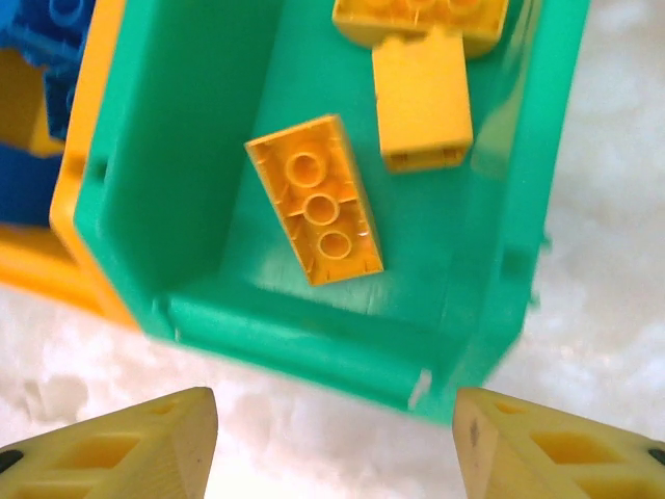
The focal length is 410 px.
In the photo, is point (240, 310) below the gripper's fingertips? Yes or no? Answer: No.
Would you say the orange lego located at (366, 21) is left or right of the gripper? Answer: right
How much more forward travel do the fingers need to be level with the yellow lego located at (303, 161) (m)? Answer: 0.07
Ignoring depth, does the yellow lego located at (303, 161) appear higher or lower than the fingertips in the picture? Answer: Higher.
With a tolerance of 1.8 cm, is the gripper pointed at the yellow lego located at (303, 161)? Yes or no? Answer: No.
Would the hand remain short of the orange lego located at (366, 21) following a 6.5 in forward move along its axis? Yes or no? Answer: No.
